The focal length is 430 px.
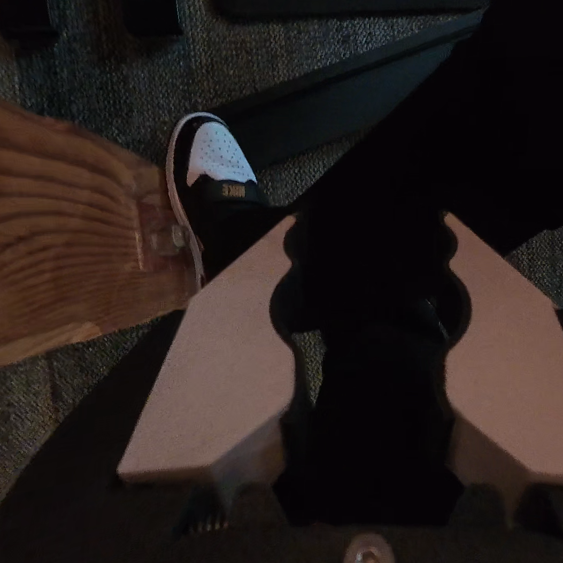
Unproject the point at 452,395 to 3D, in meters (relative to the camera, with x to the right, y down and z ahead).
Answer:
(0.030, 0.020, 0.069)

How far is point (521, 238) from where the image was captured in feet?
0.93

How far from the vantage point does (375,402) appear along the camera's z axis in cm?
27.5

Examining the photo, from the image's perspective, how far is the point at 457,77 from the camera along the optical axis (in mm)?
259

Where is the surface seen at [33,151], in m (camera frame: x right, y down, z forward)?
(-0.164, -0.092, 0.342)

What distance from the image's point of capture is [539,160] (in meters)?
0.22

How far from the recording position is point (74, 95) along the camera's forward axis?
713 mm

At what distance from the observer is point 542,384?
6.8cm

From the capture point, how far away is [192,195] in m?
0.59

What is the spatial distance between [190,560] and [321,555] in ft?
0.05

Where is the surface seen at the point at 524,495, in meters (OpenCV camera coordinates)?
(0.036, 0.031, 0.058)

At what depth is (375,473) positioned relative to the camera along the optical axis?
239mm

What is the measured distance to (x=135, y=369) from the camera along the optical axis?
87 millimetres
